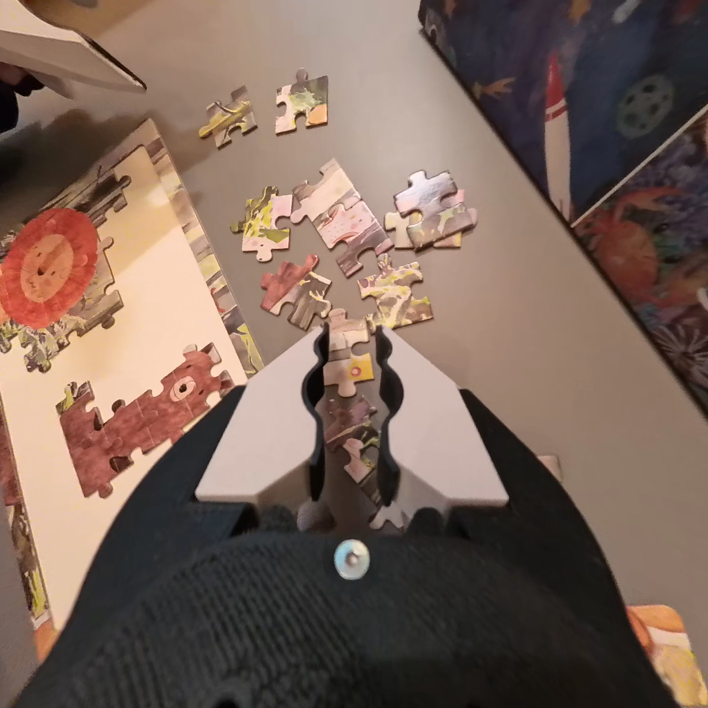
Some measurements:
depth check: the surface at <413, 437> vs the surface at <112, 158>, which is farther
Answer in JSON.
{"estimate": "surface at <112, 158>"}
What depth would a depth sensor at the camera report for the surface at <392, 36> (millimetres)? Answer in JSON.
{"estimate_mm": 176}
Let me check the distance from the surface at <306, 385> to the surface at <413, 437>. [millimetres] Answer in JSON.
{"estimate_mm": 37}
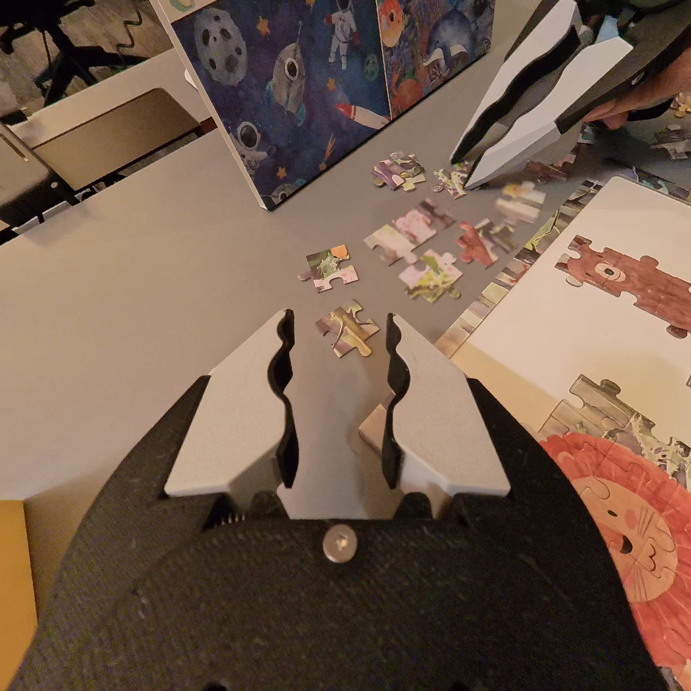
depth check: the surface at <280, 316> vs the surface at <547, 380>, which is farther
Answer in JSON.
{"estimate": "surface at <547, 380>"}
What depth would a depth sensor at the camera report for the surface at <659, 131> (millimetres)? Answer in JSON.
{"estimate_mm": 244}
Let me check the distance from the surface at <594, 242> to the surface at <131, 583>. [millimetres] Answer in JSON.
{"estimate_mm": 292}
